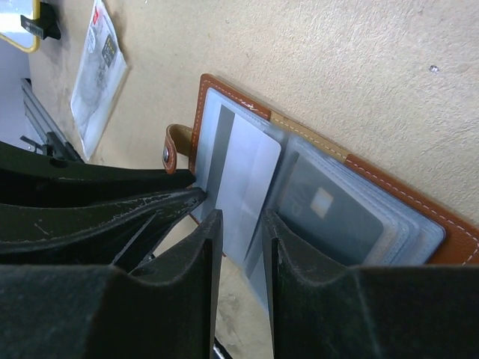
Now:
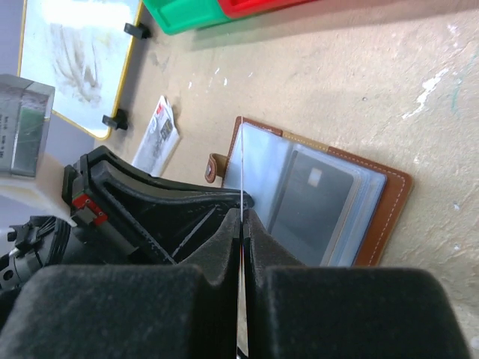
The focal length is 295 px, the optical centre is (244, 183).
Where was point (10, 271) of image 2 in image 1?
out of view
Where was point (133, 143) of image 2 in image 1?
[72, 58]
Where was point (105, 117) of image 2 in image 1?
[23, 18]
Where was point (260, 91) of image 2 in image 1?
[243, 15]
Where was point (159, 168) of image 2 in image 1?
[106, 105]
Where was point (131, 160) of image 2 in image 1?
[73, 84]
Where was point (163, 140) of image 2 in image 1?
[107, 66]
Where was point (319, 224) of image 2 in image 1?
hidden
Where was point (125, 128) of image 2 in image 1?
[57, 37]
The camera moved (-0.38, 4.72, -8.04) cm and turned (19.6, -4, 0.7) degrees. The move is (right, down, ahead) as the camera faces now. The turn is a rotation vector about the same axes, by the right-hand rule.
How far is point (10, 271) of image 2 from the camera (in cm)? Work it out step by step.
Match in image 1: out of view, so can't triangulate
Depth by eye ≈ 17.5 cm
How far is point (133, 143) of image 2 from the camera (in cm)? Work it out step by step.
Match in image 1: (72, 58)
Lens distortion: small
Without the rotation = (72, 58) rotated by (-19.6, 4, -0.7) degrees = (109, 170)
Parallax in y = 170 − 143 = 27 px
Pixels from centre = 170 − 183 = -13 px
Depth = (focal length × move down − pixels from centre × move ahead) ÷ parallax = (295 × 4.72 − (-13) × (-8.04)) ÷ 27 = (1392.4 − 104.52) ÷ 27 = 1287.88 ÷ 27 = 47.7 cm
